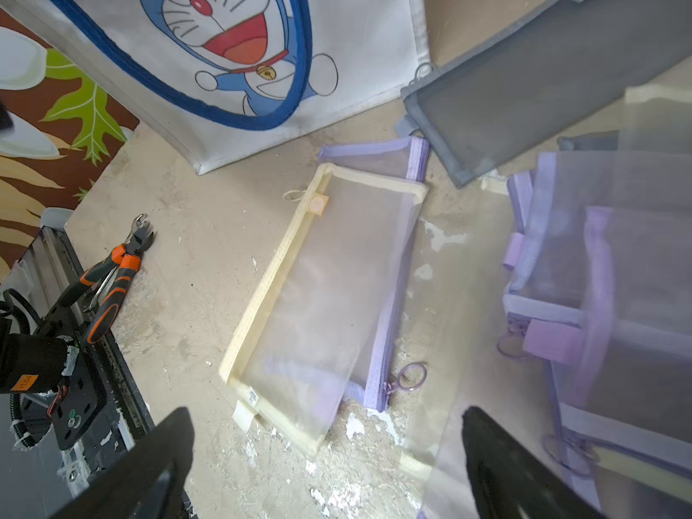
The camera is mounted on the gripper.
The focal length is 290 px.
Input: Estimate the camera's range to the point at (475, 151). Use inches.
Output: approx. 10.4 inches
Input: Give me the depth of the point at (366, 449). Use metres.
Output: approx. 0.223 metres
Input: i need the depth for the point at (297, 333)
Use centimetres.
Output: approx. 27.2 centimetres
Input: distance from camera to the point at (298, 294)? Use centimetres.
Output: approx. 28.4 centimetres
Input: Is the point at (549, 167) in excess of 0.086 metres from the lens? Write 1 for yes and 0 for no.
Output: 1
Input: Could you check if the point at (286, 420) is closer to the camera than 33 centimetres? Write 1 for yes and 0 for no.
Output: 1
